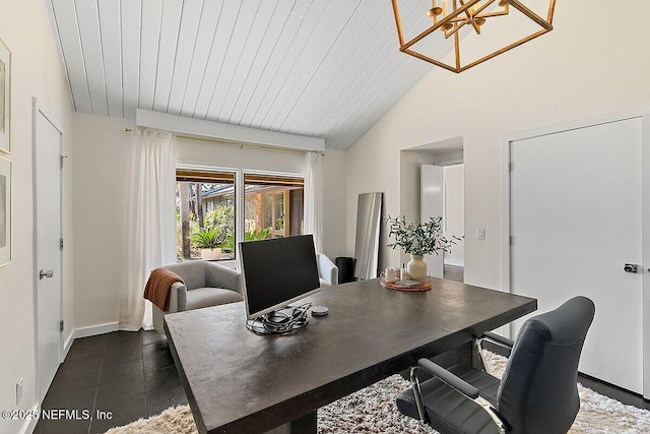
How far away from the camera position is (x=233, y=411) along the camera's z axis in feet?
2.77

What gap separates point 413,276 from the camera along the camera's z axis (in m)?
2.26

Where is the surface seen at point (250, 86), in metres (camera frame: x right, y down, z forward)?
(-0.81, -1.42, 3.45)

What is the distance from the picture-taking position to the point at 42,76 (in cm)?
221

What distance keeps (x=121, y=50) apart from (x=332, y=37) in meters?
1.88

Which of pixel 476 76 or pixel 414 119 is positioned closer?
pixel 476 76

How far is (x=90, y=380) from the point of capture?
8.23ft

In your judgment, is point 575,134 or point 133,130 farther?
point 133,130

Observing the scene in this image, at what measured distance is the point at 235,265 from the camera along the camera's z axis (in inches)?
171

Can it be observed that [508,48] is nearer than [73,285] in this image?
Yes

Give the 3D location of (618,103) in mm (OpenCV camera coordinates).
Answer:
(2242, -870, 2424)

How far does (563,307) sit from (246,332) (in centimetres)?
130

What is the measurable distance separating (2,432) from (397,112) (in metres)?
4.54

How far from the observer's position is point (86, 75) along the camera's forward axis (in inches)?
116

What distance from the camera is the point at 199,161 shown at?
4070 mm

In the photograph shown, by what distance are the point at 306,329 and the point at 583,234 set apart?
101 inches

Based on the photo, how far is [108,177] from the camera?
3.52m

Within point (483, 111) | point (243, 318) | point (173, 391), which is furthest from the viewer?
point (483, 111)

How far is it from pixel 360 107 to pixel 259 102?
134cm

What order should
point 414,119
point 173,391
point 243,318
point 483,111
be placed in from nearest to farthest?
1. point 243,318
2. point 173,391
3. point 483,111
4. point 414,119

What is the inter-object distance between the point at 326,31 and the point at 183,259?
3.12 m

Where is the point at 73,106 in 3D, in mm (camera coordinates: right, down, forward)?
(-2596, -1143, 3271)

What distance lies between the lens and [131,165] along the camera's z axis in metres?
3.54
